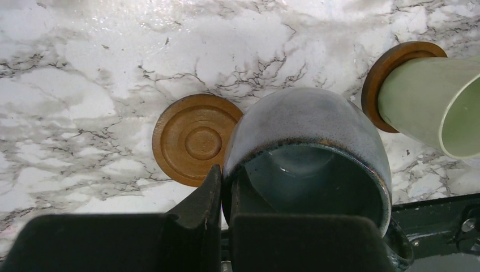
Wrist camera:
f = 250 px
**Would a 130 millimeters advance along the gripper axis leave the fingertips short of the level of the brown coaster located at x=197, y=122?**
No

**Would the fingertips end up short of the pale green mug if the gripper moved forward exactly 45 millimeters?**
Yes

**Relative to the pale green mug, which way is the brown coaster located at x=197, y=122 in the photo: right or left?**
Left

